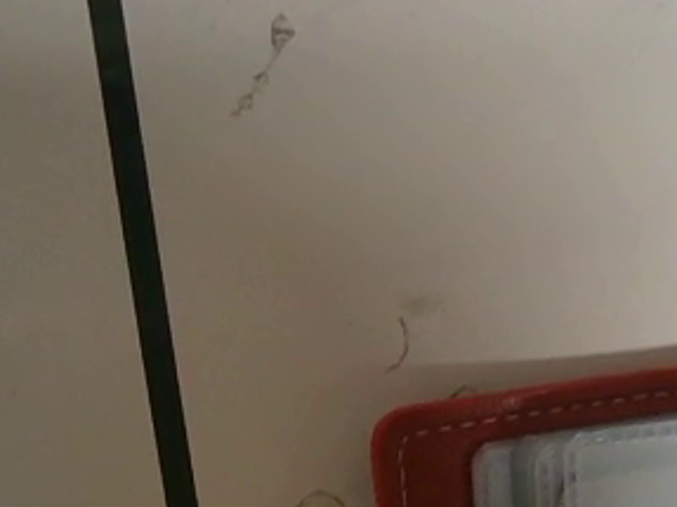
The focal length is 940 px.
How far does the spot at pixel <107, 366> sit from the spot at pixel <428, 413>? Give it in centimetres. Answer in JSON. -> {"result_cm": 4.0}
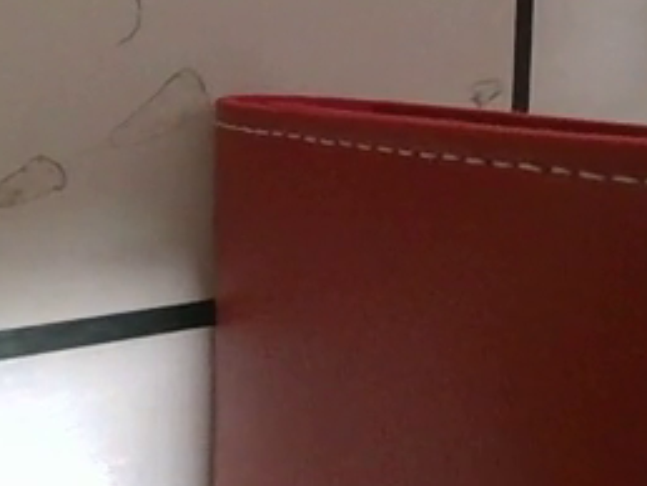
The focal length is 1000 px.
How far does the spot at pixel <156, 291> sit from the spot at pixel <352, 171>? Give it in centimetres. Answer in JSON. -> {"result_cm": 4.1}
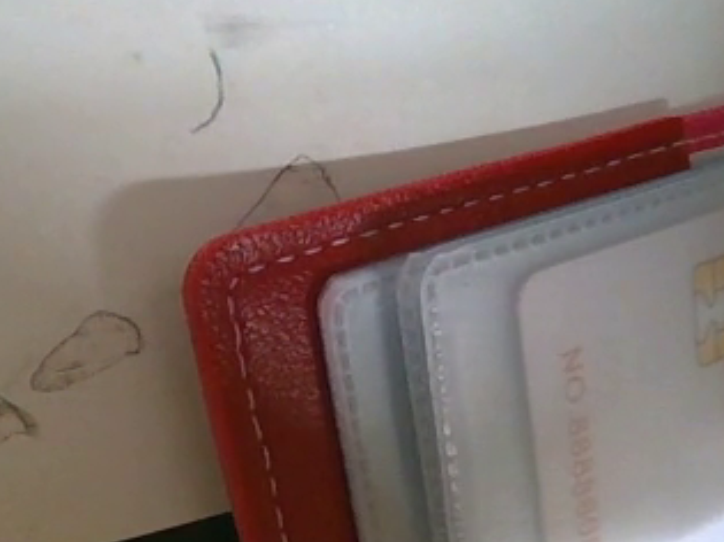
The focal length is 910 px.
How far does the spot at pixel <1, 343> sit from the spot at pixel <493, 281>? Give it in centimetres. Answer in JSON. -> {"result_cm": 4.5}
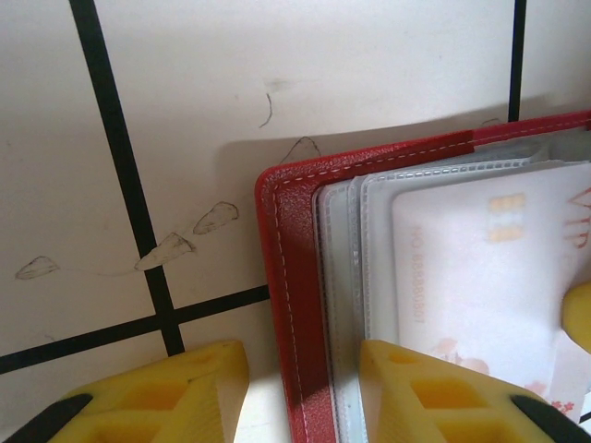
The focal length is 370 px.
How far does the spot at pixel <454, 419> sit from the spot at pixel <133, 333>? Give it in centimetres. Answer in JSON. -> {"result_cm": 6.6}
